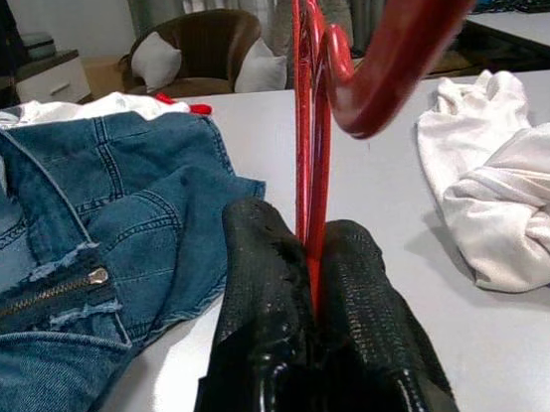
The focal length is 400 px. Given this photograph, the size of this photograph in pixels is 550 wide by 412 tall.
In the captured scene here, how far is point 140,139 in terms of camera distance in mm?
388

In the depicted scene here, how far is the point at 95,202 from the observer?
34.8 cm

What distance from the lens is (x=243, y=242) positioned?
0.075 meters

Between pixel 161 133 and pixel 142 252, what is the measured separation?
0.162 metres

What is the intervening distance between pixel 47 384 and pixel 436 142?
1.342 ft

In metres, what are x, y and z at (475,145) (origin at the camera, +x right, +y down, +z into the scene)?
(0.204, -0.061, 0.401)

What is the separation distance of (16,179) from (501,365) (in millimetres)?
317

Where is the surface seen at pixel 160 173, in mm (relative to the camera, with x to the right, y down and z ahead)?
(-109, -31, 382)

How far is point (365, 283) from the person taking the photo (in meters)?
0.068

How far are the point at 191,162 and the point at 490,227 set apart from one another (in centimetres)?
26.5

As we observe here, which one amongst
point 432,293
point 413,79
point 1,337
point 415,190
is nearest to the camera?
point 413,79

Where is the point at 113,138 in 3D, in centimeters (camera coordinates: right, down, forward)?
(-15.6, -6.5, 38.6)

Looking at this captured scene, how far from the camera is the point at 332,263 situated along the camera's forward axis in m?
0.075

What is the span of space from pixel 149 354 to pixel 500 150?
0.291 m

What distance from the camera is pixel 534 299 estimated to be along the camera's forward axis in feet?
0.832

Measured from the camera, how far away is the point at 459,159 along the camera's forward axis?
396 millimetres

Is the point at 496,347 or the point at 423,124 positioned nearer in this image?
the point at 496,347

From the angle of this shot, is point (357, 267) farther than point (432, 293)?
No

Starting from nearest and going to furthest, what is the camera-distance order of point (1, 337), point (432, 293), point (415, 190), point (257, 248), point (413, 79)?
point (413, 79) → point (257, 248) → point (1, 337) → point (432, 293) → point (415, 190)

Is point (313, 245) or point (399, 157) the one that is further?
point (399, 157)

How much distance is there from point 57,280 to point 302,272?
0.204 metres

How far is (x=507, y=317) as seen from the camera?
0.245 metres

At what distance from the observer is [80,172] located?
0.360 m
